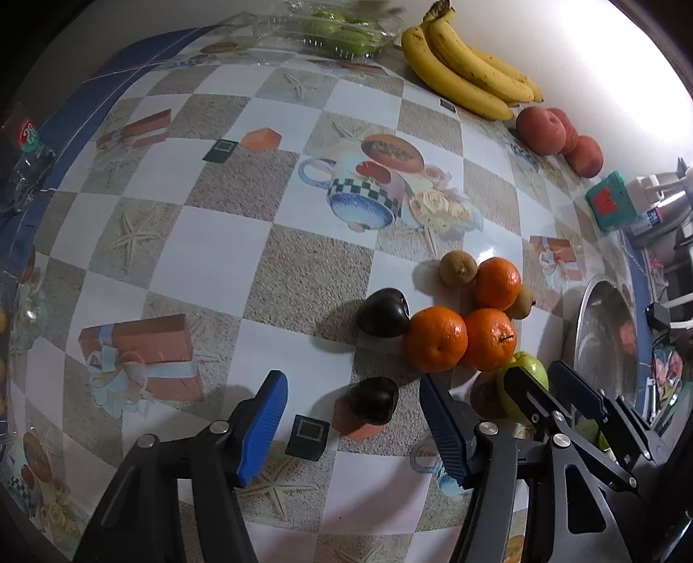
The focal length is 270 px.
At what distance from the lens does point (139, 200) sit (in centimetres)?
13.5

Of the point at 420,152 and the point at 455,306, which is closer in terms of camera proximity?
the point at 455,306

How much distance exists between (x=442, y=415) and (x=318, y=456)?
0.269ft

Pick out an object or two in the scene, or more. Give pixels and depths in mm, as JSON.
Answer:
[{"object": "counter", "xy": [208, 256], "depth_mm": 141}, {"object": "oranges", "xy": [464, 338], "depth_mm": 134}]

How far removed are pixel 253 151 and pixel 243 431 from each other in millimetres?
181

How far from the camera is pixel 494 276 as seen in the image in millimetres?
149

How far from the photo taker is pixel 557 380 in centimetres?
14.6

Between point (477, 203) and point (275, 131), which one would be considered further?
point (477, 203)

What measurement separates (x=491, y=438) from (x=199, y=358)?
14.2 centimetres

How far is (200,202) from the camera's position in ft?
0.48

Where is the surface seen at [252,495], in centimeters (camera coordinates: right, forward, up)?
(-5.7, 11.7, -10.9)

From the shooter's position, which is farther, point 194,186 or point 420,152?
point 420,152

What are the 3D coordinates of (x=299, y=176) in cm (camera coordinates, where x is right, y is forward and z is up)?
(-3.5, 16.5, 8.9)

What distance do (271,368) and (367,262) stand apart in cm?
8.5

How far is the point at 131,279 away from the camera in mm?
126

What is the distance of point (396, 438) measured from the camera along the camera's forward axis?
0.14 m

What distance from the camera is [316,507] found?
0.403 feet

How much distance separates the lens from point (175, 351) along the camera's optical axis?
0.12 metres
